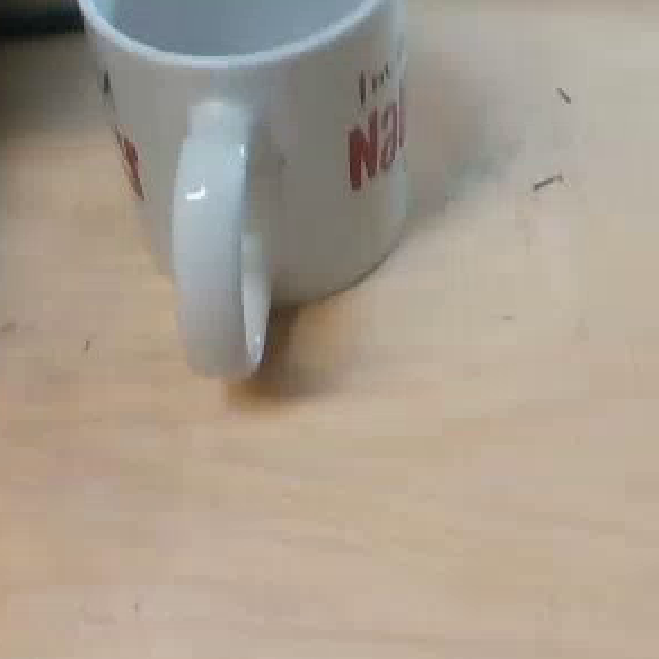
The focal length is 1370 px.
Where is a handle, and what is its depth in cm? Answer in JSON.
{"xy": [220, 260], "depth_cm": 30.3}
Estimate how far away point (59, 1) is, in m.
0.456
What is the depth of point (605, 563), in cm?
31.7
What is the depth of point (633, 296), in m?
0.364
